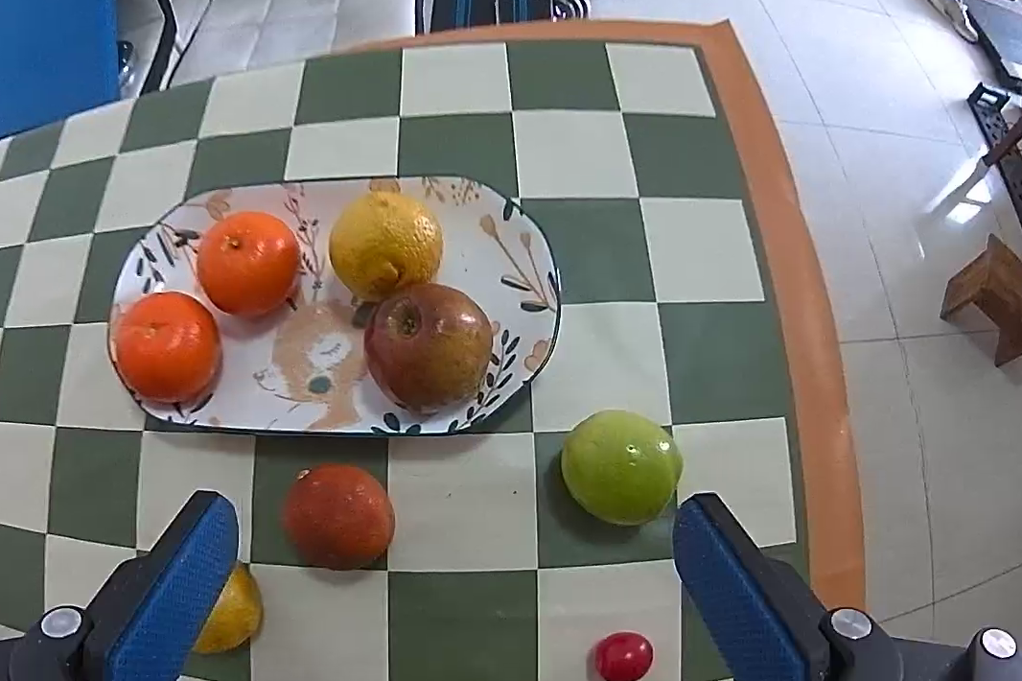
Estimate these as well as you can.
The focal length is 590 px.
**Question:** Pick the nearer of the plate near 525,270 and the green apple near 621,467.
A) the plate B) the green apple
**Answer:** B)

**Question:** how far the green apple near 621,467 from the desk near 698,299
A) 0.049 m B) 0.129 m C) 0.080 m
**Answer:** B)

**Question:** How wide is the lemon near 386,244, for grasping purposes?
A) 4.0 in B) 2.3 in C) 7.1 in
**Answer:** B)

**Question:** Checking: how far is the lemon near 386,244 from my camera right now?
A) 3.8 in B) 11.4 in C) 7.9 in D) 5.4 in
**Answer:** B)

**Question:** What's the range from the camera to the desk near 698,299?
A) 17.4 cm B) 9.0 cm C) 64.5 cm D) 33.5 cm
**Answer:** D)

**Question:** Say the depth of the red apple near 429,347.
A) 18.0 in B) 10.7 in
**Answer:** B)

